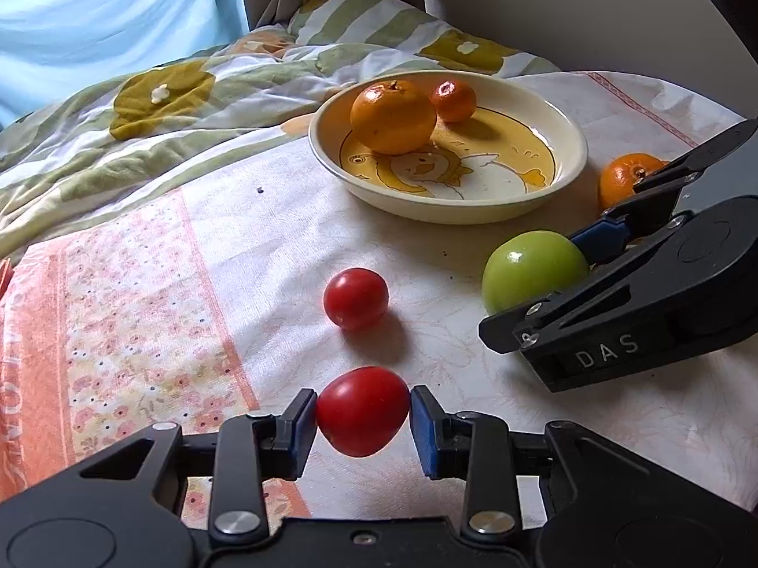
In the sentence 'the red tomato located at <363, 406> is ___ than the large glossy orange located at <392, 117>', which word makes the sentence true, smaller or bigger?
Smaller.
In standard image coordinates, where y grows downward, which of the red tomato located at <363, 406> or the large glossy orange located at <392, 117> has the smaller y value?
The large glossy orange.
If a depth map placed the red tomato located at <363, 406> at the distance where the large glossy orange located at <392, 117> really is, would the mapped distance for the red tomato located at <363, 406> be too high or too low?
Too high.
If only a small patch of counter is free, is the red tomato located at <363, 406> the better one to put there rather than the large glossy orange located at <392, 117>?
Yes.
